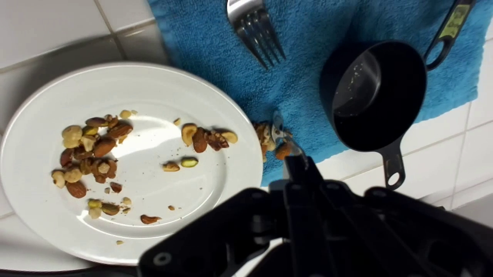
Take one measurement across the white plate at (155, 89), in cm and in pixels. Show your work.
True size: about 20.1 cm
Edges: (21, 218), (222, 92)
Size in pixels = sqrt((222 - 21)^2 + (218 - 92)^2) = 237 px
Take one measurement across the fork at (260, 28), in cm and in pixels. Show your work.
True size: about 2.7 cm
Edges: (240, 37), (272, 24)
Size in pixels = sqrt((272 - 240)^2 + (37 - 24)^2) = 35 px
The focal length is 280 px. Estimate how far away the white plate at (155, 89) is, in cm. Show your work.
Distance from the camera = focal length * true size / size in pixels = 280 * 20.1 / 237 = 23.7 cm
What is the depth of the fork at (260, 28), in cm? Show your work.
Distance from the camera = focal length * true size / size in pixels = 280 * 2.7 / 35 = 21.6 cm
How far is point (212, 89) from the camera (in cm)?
22.2
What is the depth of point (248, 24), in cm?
22.1
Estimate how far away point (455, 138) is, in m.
0.358
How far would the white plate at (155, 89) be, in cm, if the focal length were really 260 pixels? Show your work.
Distance from the camera = focal length * true size / size in pixels = 260 * 20.1 / 237 = 22.1 cm
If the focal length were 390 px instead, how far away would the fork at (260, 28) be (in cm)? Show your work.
Distance from the camera = focal length * true size / size in pixels = 390 * 2.7 / 35 = 30.1 cm
